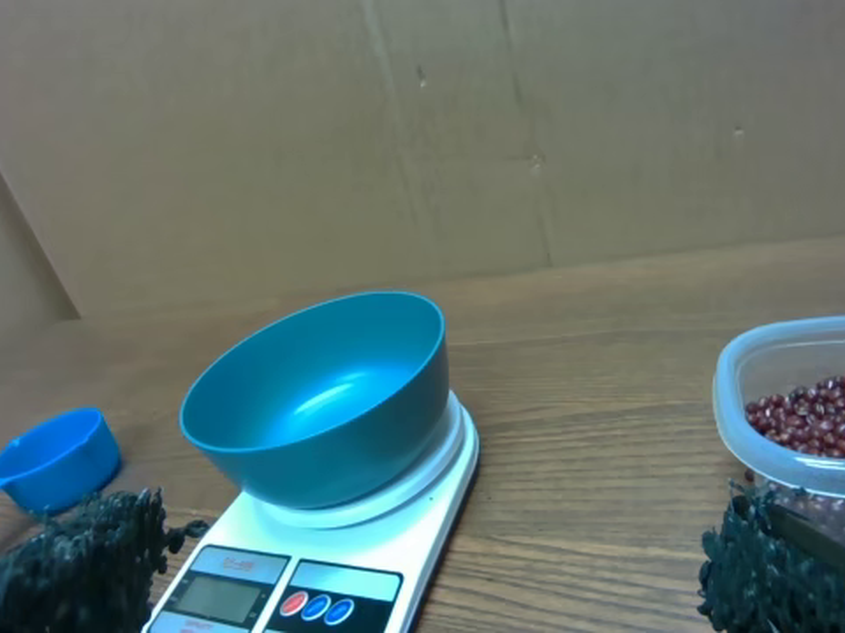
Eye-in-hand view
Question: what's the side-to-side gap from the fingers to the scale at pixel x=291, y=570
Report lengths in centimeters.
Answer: 8.6 cm left

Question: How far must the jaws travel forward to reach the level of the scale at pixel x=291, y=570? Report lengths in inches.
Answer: 6.1 in

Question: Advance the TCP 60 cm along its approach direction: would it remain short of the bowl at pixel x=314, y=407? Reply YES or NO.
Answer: NO

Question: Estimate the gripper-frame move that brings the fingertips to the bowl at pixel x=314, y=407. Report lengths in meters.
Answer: 0.097 m left, 0.165 m down and 0.280 m forward

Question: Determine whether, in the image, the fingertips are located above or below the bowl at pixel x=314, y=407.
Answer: below

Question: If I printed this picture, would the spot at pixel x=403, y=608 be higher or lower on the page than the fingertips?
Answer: lower

